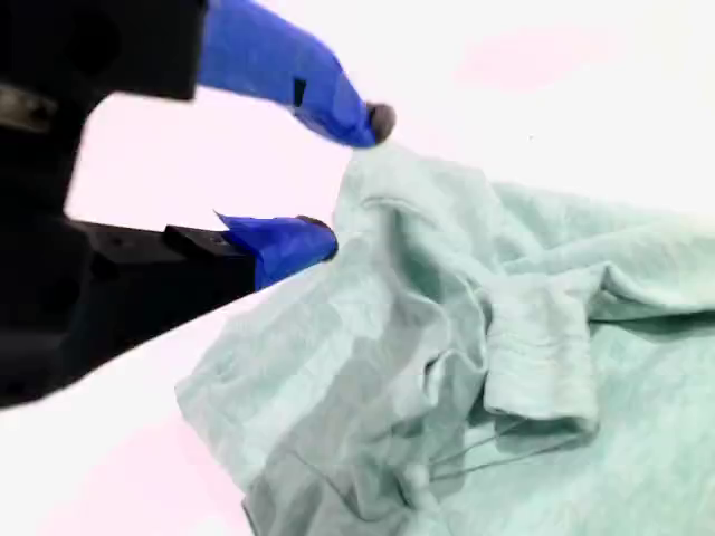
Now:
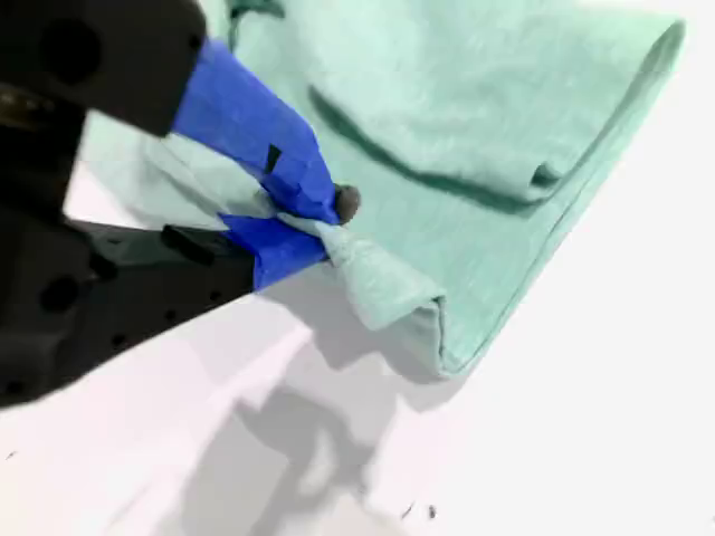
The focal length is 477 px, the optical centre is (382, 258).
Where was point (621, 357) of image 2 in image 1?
out of view
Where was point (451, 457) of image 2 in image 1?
out of view
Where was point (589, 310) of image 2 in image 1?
out of view
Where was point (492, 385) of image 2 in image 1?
out of view
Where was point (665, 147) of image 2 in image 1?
out of view
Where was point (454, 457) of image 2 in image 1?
out of view
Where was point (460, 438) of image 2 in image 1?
out of view
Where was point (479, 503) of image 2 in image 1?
out of view
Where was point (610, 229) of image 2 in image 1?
out of view
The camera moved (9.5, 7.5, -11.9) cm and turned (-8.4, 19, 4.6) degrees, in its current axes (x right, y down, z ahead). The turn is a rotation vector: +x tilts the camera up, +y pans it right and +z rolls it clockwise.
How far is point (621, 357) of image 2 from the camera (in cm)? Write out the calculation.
In image 1: out of view, so can't triangulate
Depth by eye: about 12.1 cm
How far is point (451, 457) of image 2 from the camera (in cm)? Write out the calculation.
In image 1: out of view, so can't triangulate
Depth by eye: about 12.8 cm
